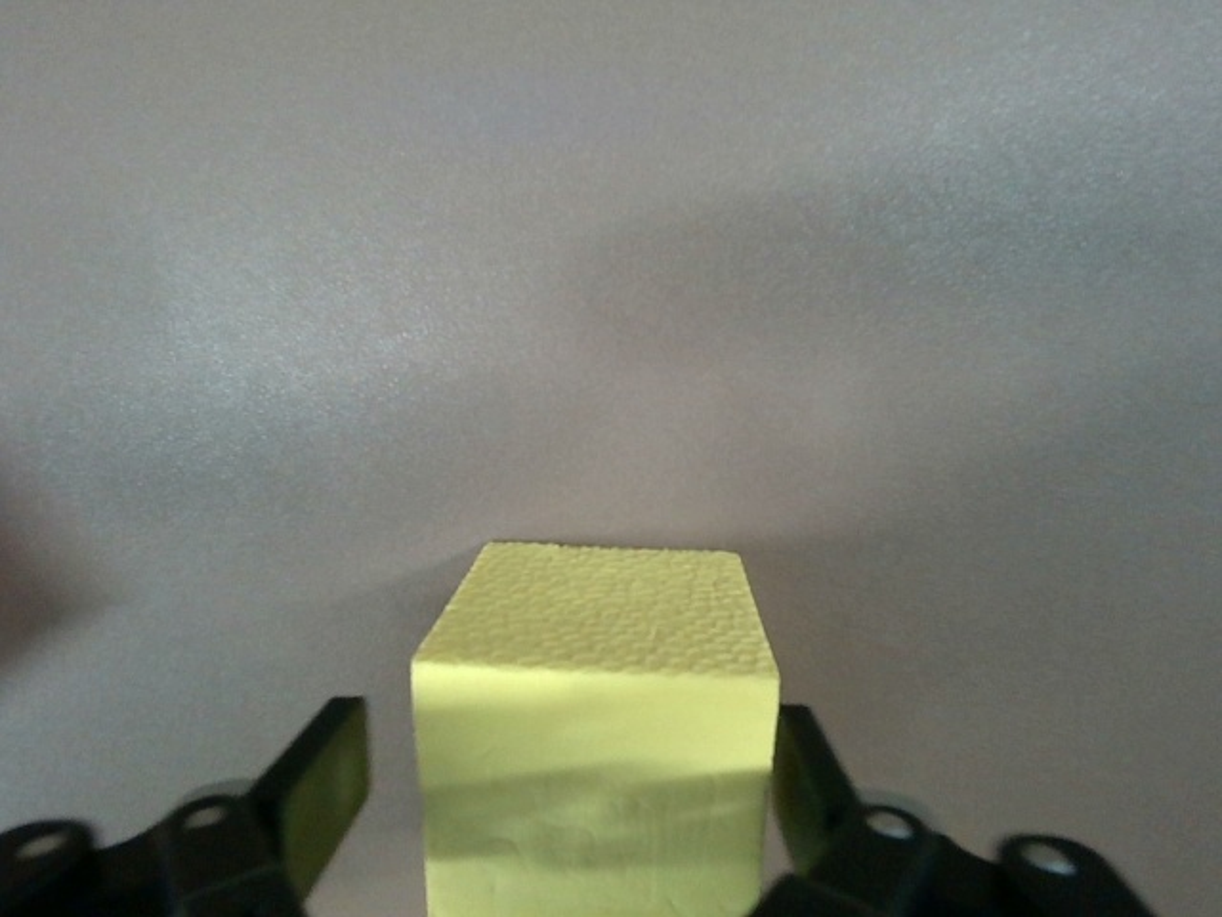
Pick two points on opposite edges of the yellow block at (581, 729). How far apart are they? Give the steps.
Physical size: about 5.8 cm
Edges: (417, 729), (774, 729)
Size in pixels = 774 - 417 = 357 px
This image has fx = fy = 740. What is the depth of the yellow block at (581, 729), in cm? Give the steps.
Depth = focal length * physical size / size in pixels = 740 * 5.8 / 357 = 12.0 cm
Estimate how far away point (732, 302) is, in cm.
16.3
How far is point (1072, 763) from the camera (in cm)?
18.4
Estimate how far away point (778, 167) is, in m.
0.156
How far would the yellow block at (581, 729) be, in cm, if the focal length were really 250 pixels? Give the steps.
Depth = focal length * physical size / size in pixels = 250 * 5.8 / 357 = 4.1 cm
